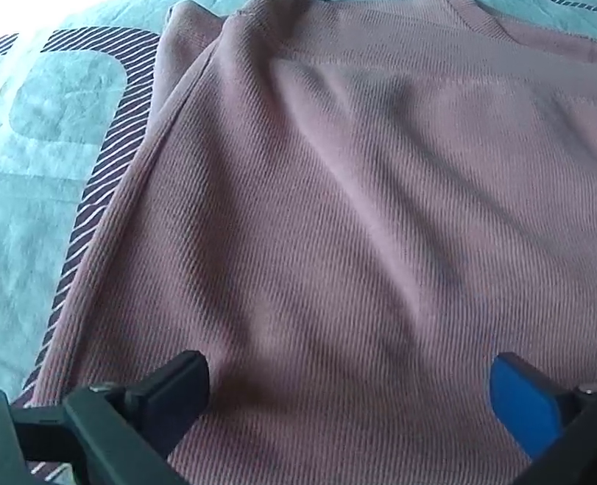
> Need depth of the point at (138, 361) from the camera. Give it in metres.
0.164 metres.
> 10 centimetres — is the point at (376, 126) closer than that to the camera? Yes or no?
No.
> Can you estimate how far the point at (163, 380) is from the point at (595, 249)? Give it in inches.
6.6 inches.
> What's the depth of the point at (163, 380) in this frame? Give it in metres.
0.120 metres.
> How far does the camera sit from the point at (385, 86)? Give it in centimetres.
24.4 centimetres.
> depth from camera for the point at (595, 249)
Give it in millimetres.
193 millimetres.
